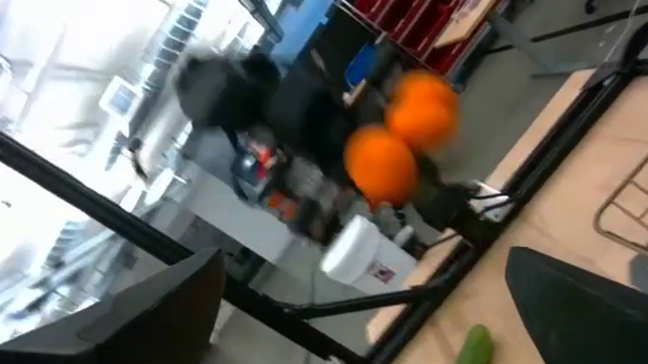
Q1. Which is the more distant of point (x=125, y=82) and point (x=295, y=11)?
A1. point (x=295, y=11)

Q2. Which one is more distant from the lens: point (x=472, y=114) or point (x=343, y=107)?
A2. point (x=472, y=114)

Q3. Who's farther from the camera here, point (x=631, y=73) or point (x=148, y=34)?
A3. point (x=148, y=34)

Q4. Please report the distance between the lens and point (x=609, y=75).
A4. 67 centimeters

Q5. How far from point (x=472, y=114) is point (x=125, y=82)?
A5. 336 centimeters

